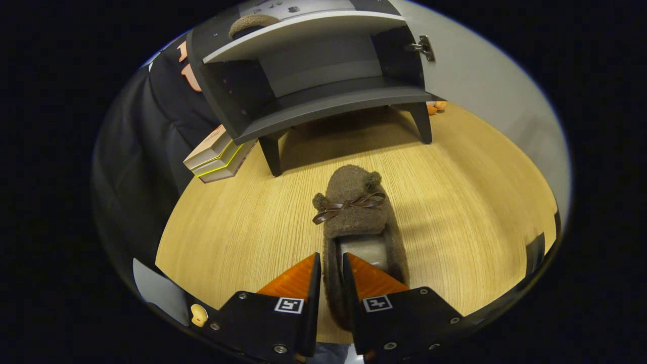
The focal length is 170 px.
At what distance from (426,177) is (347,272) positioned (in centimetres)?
21.0

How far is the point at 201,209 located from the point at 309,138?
0.373 m

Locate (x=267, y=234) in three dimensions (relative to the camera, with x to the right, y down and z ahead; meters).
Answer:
(-0.097, 0.085, 0.244)

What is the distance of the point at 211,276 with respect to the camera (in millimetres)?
206

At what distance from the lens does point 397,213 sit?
0.209 m

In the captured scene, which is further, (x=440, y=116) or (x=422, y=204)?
(x=440, y=116)

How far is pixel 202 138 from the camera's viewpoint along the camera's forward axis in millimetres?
812

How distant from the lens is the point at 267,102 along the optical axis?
371 mm

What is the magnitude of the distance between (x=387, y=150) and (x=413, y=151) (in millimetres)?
50

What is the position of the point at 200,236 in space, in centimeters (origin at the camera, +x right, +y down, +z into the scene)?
(-29.5, 12.7, 28.7)

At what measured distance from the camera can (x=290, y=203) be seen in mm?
276

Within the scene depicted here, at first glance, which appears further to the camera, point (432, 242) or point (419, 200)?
point (419, 200)

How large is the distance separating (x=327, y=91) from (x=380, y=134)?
166mm

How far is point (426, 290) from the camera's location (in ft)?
0.210

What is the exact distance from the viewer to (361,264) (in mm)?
121

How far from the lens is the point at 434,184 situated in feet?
0.717

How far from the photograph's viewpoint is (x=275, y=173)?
33.4cm

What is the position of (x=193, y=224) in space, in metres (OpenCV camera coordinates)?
(-0.358, 0.111, 0.326)

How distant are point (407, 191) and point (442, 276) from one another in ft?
0.486

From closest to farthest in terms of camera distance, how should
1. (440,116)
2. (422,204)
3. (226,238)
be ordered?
(422,204) < (226,238) < (440,116)

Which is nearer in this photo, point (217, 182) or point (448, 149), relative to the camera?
point (448, 149)

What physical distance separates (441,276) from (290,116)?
0.331 metres

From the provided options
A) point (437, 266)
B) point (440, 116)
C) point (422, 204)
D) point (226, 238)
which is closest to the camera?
point (437, 266)
